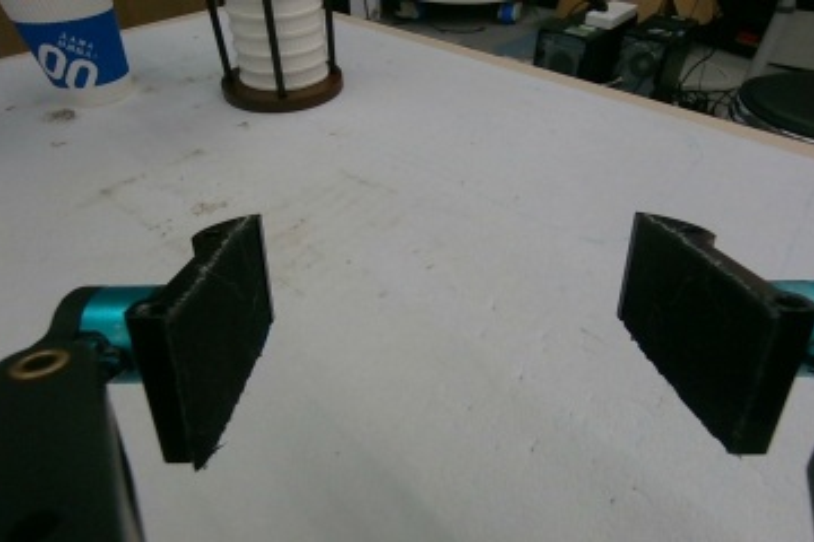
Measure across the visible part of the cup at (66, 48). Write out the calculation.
Physical span ≈ 6.5 cm
Opposite edges: (35, 56), (118, 36)
Span in pixels = √((118 - 35)² + (56 - 36)²) = 85 px
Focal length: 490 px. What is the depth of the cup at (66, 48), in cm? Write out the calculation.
Distance = focal length · physical span / span in pixels = 490 · 6.5 / 85 = 37.5 cm
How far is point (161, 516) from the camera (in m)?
0.17
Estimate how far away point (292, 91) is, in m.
0.41
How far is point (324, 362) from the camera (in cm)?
21.9
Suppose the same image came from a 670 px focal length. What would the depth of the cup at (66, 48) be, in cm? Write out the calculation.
Distance = focal length · physical span / span in pixels = 670 · 6.5 / 85 = 51.2 cm
